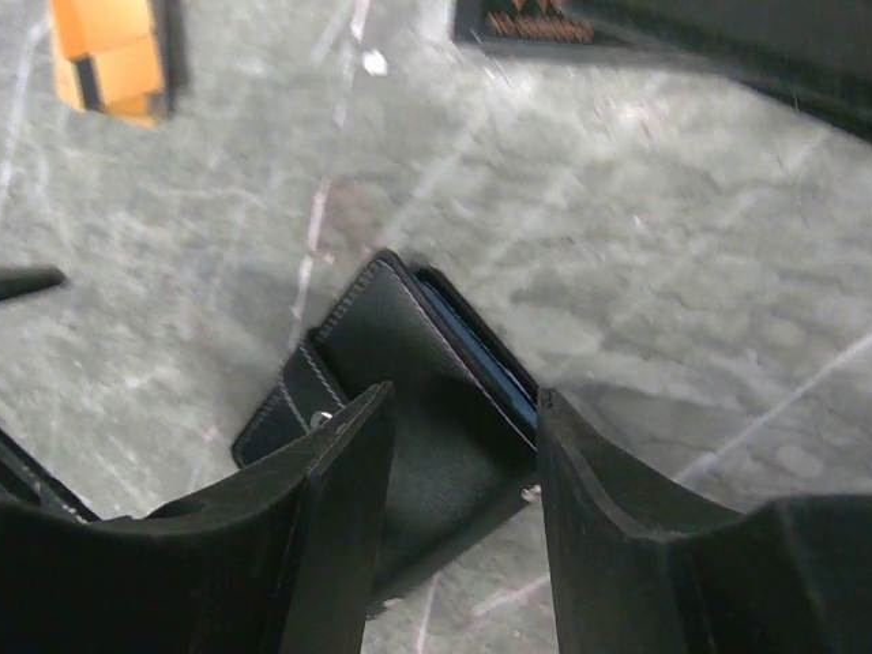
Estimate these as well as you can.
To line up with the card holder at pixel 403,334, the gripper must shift left.
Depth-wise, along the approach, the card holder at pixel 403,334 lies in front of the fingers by 23mm.
